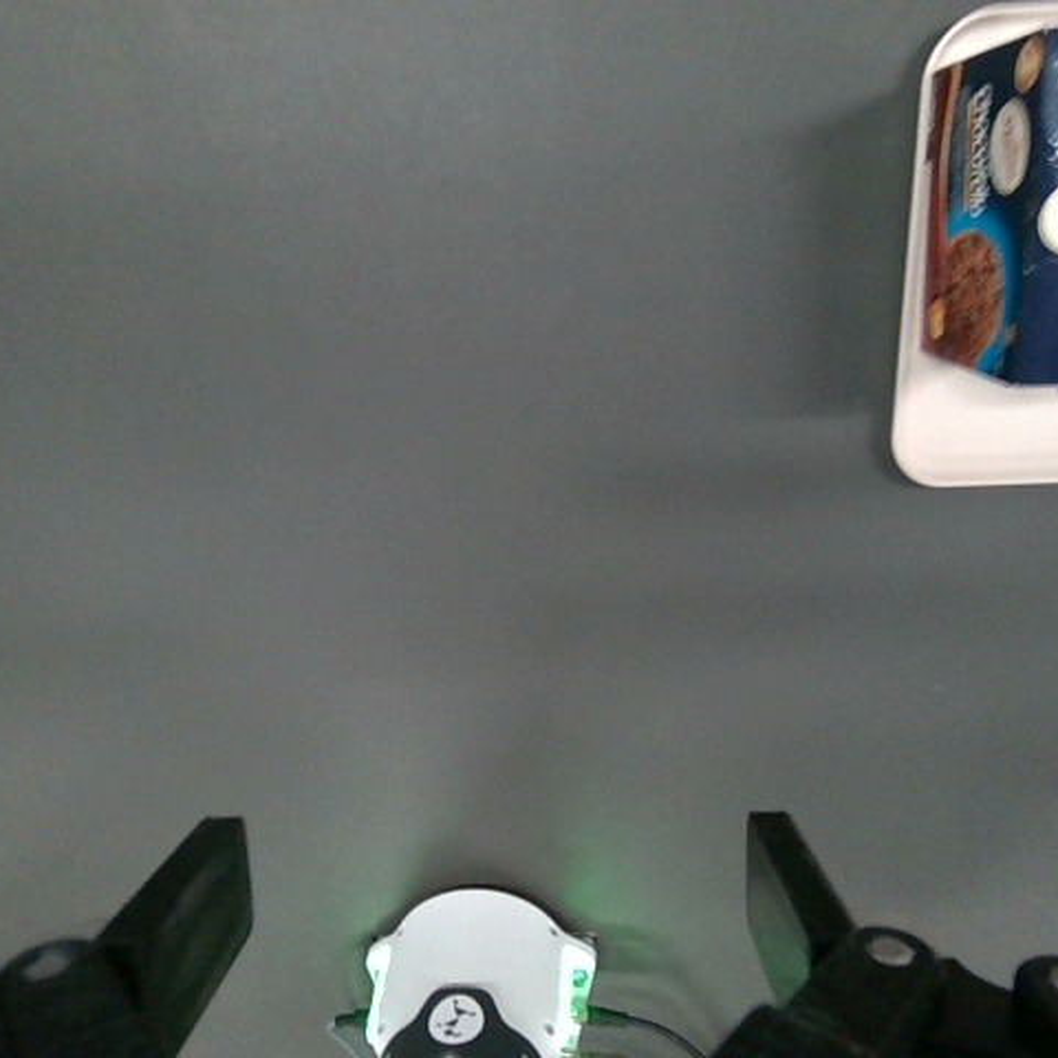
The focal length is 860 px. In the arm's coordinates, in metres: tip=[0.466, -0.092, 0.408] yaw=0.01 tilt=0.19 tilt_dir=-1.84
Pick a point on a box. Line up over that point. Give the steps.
Box: pixel (1030, 199)
Spot straight below the gripper: (563, 406)
Gap right in the image: about 0.218 m
Gap up in the image: about 0.119 m
Image right, in the arm's axes = (cos(yaw), sin(yaw)) = (cos(0.01), sin(0.01)) = (1.000, 0.010)
Image up, in the arm's axes = (-sin(yaw), cos(yaw)) = (-0.010, 1.000)
Move = gap right * image right + gap up * image up = 0.218 * (1.000, 0.010) + 0.119 * (-0.010, 1.000) = (0.217, 0.121) m
New position = tip + move = (0.466, -0.092) + (0.217, 0.121) = (0.683, 0.029) m
Distance to move = sqrt(0.217^2 + 0.121^2) = 0.248 m
Lined up to begin with (within 0.02 m)? 0.248 >= 0.02, so no
